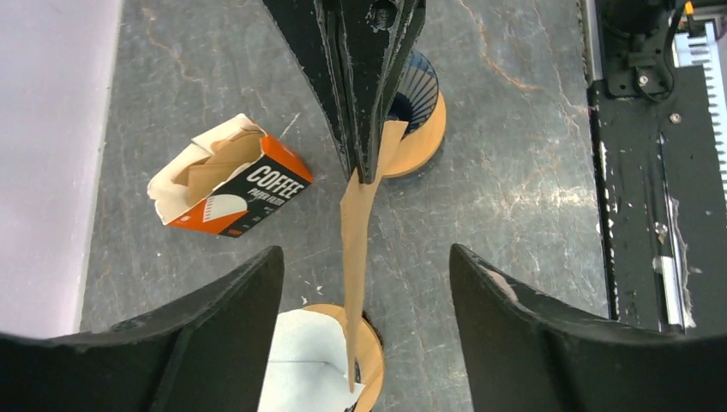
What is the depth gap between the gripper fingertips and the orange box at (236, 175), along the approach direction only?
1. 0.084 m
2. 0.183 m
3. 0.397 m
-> 2
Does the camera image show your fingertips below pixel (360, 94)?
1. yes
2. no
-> 1
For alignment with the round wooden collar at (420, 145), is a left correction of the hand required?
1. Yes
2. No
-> 2
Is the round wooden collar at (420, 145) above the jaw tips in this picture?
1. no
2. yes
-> 2
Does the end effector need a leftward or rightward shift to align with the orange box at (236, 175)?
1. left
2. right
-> 1
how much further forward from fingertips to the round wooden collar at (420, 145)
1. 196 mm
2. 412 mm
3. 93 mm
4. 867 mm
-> 1
